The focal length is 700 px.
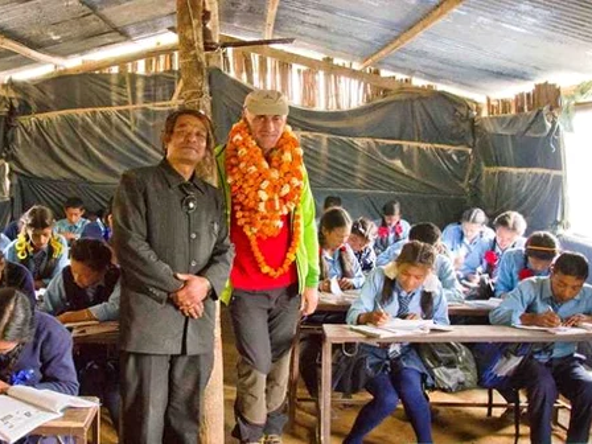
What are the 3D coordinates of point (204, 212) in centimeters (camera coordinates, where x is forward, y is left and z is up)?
(314, 42, 5)

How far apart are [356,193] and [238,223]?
20.4 feet

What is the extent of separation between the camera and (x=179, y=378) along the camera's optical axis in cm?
318

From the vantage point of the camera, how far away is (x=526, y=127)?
775 cm

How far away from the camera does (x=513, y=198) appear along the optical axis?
8.36m

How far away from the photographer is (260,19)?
8308 millimetres

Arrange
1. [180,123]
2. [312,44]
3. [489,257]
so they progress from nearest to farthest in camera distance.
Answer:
1. [180,123]
2. [489,257]
3. [312,44]

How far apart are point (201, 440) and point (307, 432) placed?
4.49 ft

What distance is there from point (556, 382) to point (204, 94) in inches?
106

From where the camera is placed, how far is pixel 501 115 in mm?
8605

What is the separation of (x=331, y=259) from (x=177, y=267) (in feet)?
8.67

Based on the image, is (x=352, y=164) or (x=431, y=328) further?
(x=352, y=164)

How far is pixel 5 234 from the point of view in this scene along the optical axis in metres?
7.10

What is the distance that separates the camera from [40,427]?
2335 mm

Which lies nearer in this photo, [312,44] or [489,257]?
[489,257]

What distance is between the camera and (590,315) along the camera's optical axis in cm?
439

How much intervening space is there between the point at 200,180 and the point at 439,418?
279cm

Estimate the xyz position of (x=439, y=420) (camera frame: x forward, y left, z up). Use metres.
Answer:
(4.95, -0.99, -1.38)

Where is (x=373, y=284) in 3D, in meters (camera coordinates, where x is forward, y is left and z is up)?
(4.31, -0.47, -0.38)

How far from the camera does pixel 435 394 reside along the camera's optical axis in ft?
18.1

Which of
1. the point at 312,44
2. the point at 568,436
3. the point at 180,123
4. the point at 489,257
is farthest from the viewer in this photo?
the point at 312,44

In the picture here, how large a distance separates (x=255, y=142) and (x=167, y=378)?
49.0 inches
